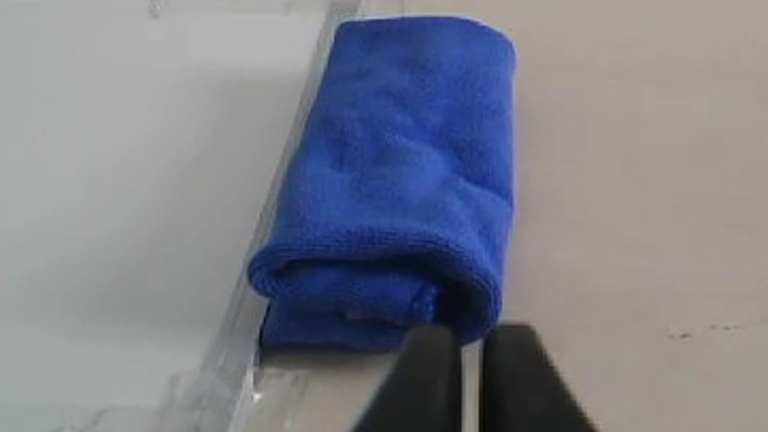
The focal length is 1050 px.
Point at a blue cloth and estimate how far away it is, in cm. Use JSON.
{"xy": [396, 179], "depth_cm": 36.4}
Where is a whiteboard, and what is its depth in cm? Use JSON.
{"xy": [18, 205], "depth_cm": 41.2}
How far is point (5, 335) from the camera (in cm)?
35.7
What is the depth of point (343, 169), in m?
0.372
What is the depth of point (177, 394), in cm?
33.3
